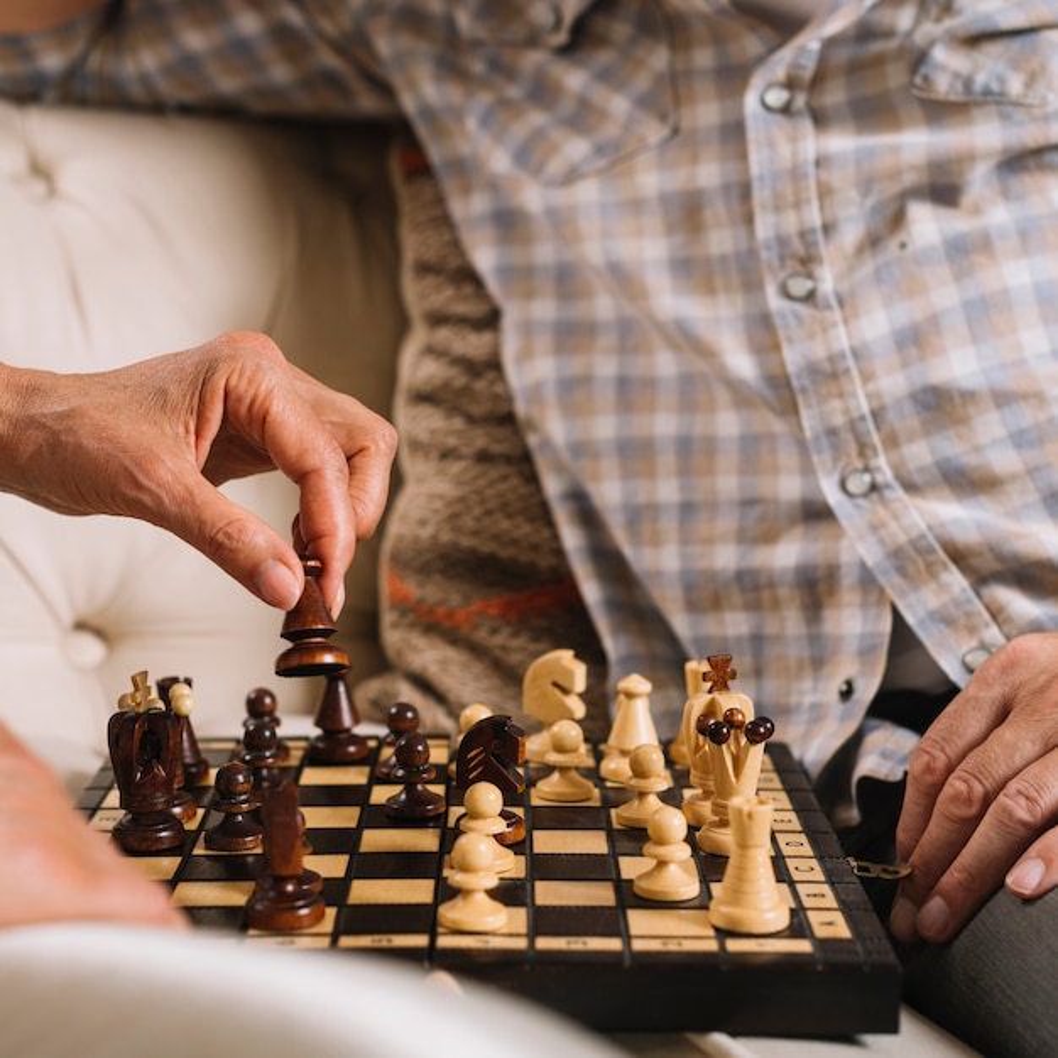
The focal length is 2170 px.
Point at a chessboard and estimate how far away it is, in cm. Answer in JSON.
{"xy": [560, 899], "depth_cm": 66.3}
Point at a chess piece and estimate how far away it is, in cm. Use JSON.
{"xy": [146, 771], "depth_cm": 71.4}
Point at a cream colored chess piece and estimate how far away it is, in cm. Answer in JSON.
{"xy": [698, 741], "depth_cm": 75.3}
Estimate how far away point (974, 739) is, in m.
0.772
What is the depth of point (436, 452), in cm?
95.8
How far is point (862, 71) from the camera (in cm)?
88.0
